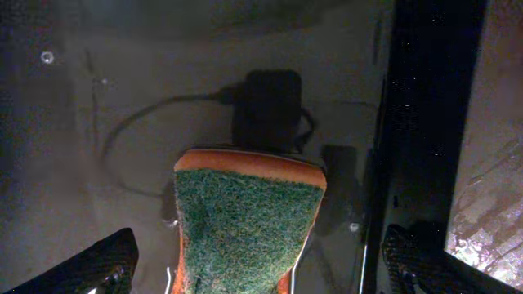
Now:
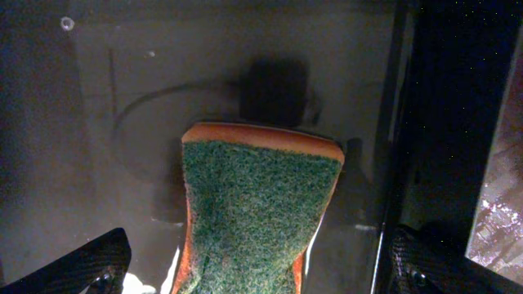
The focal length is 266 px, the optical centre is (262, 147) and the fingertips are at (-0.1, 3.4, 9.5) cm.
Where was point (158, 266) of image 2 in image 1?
[154, 285]
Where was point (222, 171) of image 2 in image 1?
[212, 198]
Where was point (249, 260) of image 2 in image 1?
[237, 283]
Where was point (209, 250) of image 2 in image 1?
[201, 272]
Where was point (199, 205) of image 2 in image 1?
[191, 230]
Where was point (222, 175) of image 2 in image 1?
[212, 201]
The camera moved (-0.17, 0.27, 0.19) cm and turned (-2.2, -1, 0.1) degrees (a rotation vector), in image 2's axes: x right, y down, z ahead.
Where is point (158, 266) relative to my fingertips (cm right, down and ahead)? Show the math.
In image 1: (154, 285)
Lens distortion: small
With the camera's turn undone = (154, 285) rotated by (2.2, 1, -0.1) degrees = (162, 272)
Disparity in y = 272 − 266 = 6 px, too small to triangulate
Estimated depth ≈ 12.3 cm
Right of the camera = (x − centre x) × depth ÷ focal length = (158 − 262) × 12.3 ÷ 266 = -4.8 cm
Down from the camera = (y − centre y) × depth ÷ focal length = (266 − 147) × 12.3 ÷ 266 = 5.5 cm
Offset = (right, down, depth) − fingertips = (-4.8, 5.5, 12.3) − (-0.1, 3.4, 9.5) = (-4.7, 2.1, 2.8) cm
Between the fingers? no
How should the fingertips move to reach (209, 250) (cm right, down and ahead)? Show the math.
In image 1: (201, 272)
Lens distortion: small
With the camera's turn undone = (201, 272) rotated by (2.2, 1, -0.1) degrees = (207, 259)
Disparity in y = 259 − 250 = 9 px, too small to triangulate
Estimated depth ≈ 9.5 cm
Right of the camera = (x − centre x) × depth ÷ focal length = (209 − 262) × 9.5 ÷ 266 = -1.9 cm
Down from the camera = (y − centre y) × depth ÷ focal length = (250 − 147) × 9.5 ÷ 266 = 3.7 cm
Offset = (right, down, depth) − fingertips = (-1.9, 3.7, 9.5) − (-0.1, 3.4, 9.5) = (-1.8, 0.3, 0.0) cm
Between the fingers? yes
